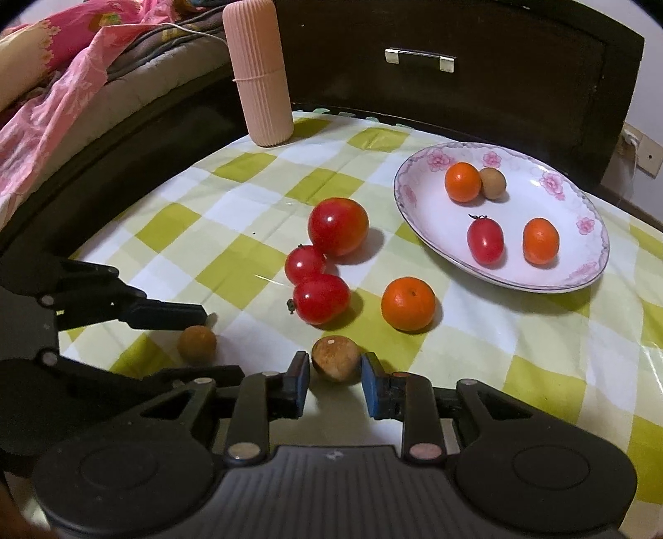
> Horizontal position check: is the flowered plate at (537,191) right or left of the pink ribbed case at (265,81) in the image? Answer in JSON.
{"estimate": "right"}
> The flowered plate at (537,191): which way does the large tomato at (339,221) have to move to get there, right or left? Answer in JSON.
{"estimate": "right"}
> On screen, is the large tomato at (339,221) positioned down or up compared with the pink ribbed case at (265,81)? Answer in JSON.
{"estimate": "down"}
> At a 8.2cm opening, is the large tomato at (339,221) too wide for the gripper fingers? Answer in JSON.
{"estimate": false}
